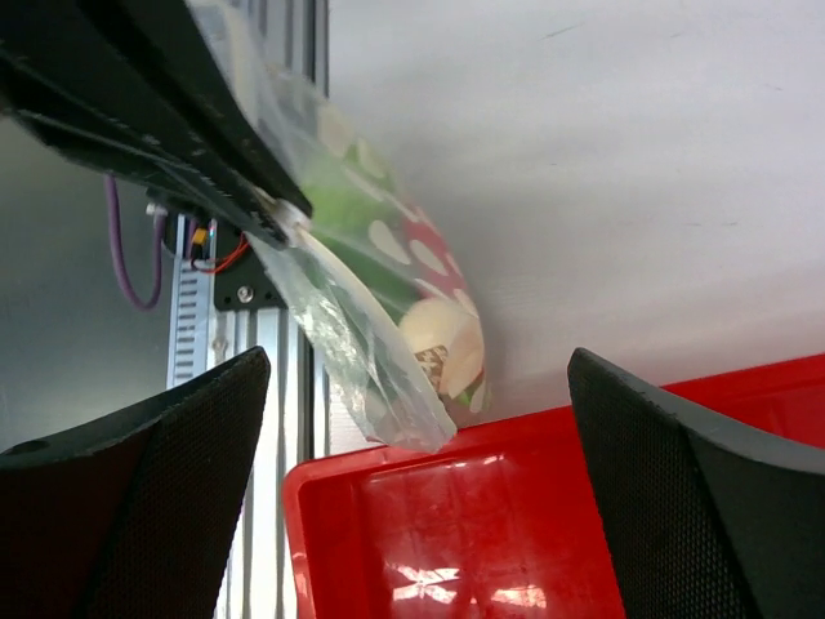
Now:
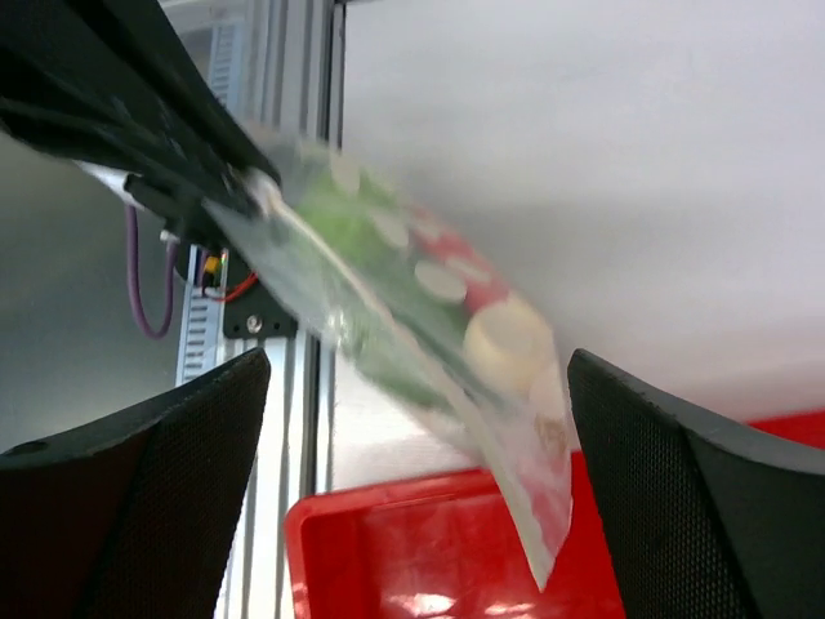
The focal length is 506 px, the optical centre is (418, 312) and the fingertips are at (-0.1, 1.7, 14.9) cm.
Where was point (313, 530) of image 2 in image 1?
[311, 496]
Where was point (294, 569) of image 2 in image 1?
[293, 536]
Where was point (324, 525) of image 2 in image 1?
[322, 490]
